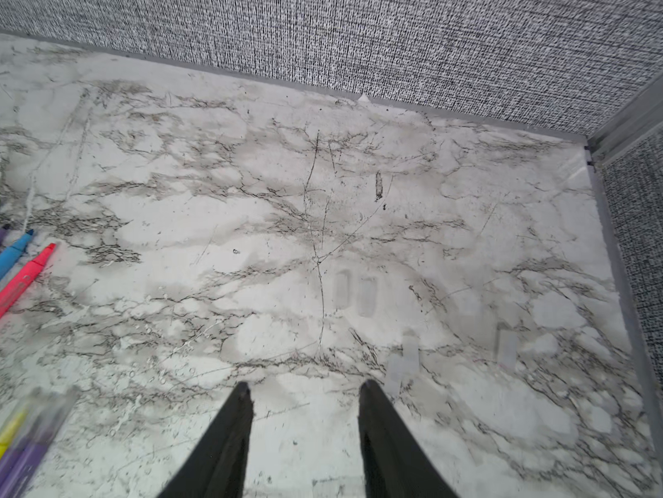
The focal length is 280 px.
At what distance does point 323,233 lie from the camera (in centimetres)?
34.7

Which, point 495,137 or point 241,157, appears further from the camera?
point 495,137

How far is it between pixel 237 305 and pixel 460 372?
0.245 m

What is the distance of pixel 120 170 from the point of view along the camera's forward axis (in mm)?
353

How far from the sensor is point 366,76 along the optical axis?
0.454 m

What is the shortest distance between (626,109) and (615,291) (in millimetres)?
254

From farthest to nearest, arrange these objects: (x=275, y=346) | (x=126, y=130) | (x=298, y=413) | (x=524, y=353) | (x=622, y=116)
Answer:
(x=622, y=116) > (x=126, y=130) > (x=524, y=353) > (x=275, y=346) > (x=298, y=413)

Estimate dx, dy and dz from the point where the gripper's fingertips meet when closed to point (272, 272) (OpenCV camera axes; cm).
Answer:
(-6.3, -2.3, 22.5)

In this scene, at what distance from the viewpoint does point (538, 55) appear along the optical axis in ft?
1.299

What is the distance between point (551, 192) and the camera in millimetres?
404

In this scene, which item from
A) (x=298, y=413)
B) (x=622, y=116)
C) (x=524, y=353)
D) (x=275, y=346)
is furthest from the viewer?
(x=622, y=116)

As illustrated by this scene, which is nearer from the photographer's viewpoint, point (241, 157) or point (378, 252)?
point (378, 252)

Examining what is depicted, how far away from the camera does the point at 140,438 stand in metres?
0.248

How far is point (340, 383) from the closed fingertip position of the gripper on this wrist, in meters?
0.205

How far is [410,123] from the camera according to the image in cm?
43.3

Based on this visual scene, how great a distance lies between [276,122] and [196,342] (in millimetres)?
304

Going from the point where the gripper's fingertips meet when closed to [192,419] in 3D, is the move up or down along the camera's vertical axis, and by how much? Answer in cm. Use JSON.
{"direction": "down", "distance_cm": 10.3}

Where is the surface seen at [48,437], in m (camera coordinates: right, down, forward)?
(-0.257, 0.159, 0.234)

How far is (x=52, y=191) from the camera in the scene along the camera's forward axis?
0.332m

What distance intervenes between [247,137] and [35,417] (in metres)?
0.369

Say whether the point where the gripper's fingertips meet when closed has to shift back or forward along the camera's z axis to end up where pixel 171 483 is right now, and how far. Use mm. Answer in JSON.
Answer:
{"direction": "back", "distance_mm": 40}

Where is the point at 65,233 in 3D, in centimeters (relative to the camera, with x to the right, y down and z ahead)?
(-32.7, -1.8, 31.3)

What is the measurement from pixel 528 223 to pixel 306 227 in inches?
11.36

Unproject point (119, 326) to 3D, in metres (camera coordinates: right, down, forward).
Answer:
(-0.227, 0.077, 0.281)

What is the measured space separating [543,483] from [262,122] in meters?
0.497

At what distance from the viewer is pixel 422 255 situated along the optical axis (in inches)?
13.75

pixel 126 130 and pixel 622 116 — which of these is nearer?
pixel 126 130
